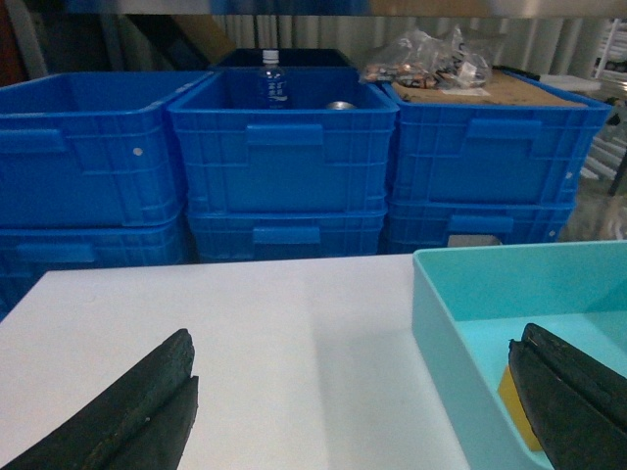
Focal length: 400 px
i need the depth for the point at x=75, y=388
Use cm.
~40 centimetres
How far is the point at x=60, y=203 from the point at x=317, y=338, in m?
~0.40 metres
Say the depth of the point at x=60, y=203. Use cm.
~54 centimetres
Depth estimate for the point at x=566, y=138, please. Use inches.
~24 inches
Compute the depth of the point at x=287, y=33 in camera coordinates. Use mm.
~1886 millimetres
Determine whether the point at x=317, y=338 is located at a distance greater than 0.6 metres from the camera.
nope
